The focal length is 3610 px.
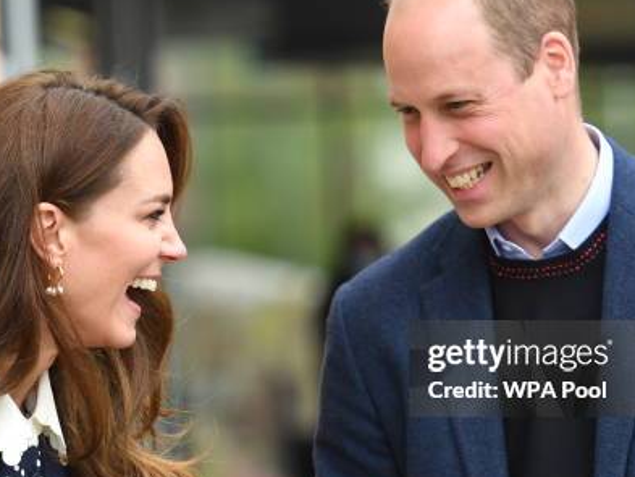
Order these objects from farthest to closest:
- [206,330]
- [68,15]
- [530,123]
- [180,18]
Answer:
[206,330] > [180,18] > [68,15] > [530,123]

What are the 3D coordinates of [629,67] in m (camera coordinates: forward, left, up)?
(22.21, -1.92, 1.05)

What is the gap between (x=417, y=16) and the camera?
5.87 meters

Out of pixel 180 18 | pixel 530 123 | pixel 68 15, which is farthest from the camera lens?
pixel 180 18

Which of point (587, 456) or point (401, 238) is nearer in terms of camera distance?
point (587, 456)

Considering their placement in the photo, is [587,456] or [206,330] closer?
[587,456]

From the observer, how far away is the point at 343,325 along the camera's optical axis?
250 inches

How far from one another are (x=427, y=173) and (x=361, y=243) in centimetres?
1363

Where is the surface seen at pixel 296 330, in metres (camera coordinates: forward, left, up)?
(25.93, 0.15, -0.66)

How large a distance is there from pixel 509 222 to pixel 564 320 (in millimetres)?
217

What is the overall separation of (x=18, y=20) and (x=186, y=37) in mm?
13397

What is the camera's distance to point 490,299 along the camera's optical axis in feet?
20.3

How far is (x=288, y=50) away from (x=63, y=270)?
1730cm

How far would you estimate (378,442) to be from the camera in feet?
20.4

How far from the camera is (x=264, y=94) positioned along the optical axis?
992 inches

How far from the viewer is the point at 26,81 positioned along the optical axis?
578 cm

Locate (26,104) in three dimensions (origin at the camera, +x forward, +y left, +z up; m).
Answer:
(5.66, 0.46, 0.21)

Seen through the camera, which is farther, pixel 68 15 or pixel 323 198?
pixel 323 198

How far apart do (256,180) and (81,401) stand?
19.5 metres

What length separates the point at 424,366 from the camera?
6151 mm

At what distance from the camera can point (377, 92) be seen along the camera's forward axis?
24897 mm

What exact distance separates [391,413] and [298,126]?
19438 millimetres

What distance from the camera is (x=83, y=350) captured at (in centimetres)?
589
